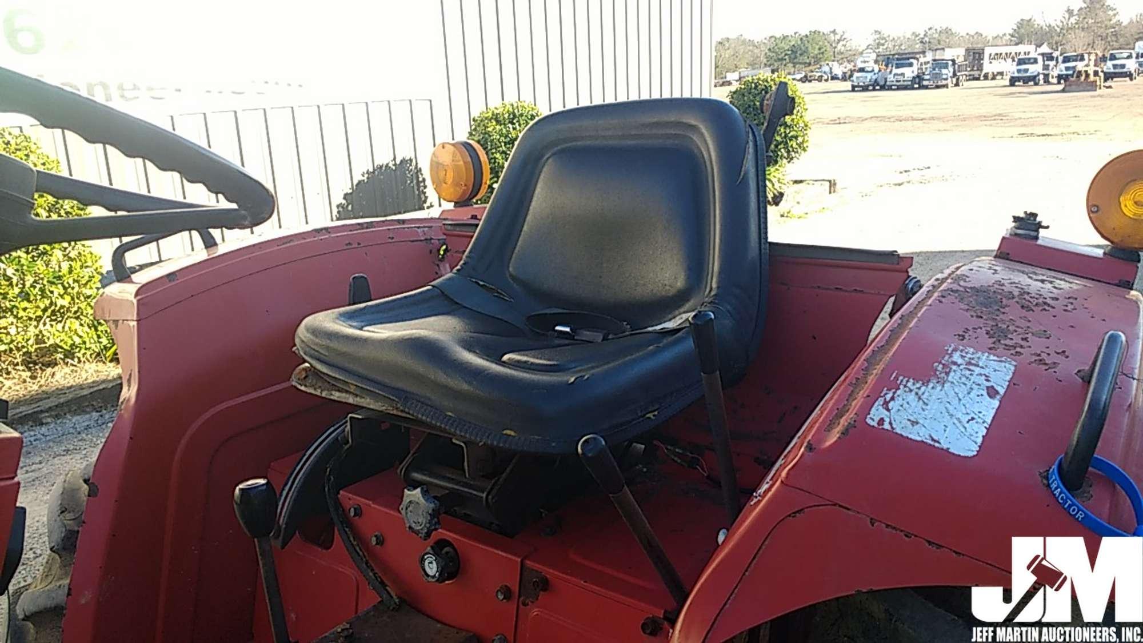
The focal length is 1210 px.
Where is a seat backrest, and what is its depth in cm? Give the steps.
Pixel: (631, 218)
Endpoints: (480, 224), (763, 215)
Size in pixels = √((763 − 480)² + (224 − 215)²) = 283 px
Actual size ≈ 38.3 cm
Depth = focal length × actual size / size in pixels = 1210 × 38.3 / 283 = 163.8 cm
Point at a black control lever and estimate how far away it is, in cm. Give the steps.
Pixel: (715, 408)
Endpoints: (699, 310), (720, 541)
Size in pixels = √((720 − 699)² + (541 − 310)²) = 232 px
Actual size ≈ 23.4 cm
Depth = focal length × actual size / size in pixels = 1210 × 23.4 / 232 = 122.0 cm
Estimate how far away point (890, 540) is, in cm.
101.9
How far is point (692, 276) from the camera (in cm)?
156.7
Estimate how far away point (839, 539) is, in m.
1.036
